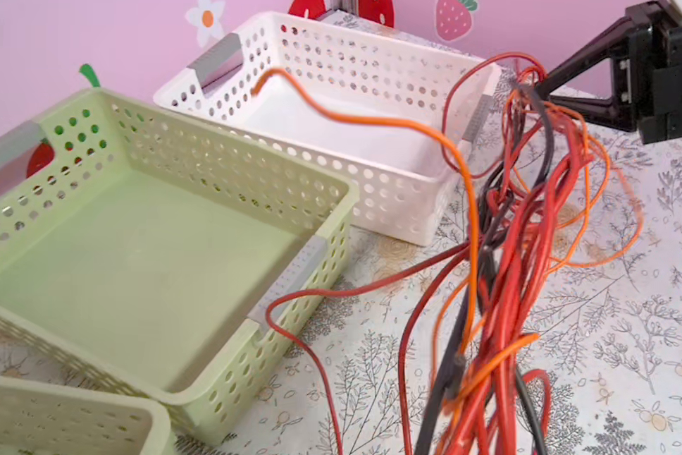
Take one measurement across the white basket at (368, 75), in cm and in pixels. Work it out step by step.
Actual size ≈ 29.1 cm
Opposite edges: (167, 83), (441, 150)
Size in the image = √((441 − 167)² + (150 − 83)²) = 282 px
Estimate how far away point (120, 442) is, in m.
0.296
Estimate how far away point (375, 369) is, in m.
0.379
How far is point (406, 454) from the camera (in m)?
0.335
